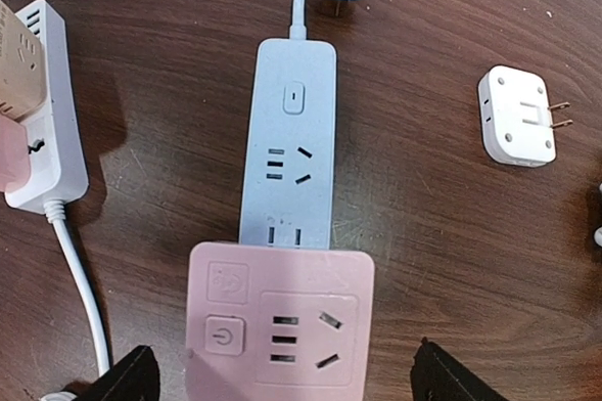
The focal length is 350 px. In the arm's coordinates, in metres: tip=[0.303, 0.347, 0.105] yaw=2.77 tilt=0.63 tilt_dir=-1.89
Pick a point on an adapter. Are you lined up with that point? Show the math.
Adapter: at (278, 317)
Spot straight below the gripper: (286, 362)
Offset right in the image ≈ -0.003 m
Offset up in the image ≈ 0.015 m
Image right, in the arm's axes = (cos(yaw), sin(yaw)) = (cos(2.77), sin(2.77)) = (-0.932, 0.363)
Image up, in the arm's axes = (-sin(yaw), cos(yaw)) = (-0.363, -0.932)
Move = offset right × image right + offset up × image up = -0.003 × (-0.932, 0.363) + 0.015 × (-0.363, -0.932) = (-0.003, -0.015) m
Target = tip + move = (0.303, 0.347) + (-0.003, -0.015) = (0.300, 0.332) m
Distance to move = √((-0.003)² + (-0.015)²) = 0.015 m
Lined up (within 0.02 m)? 0.015 < 0.02, so yes
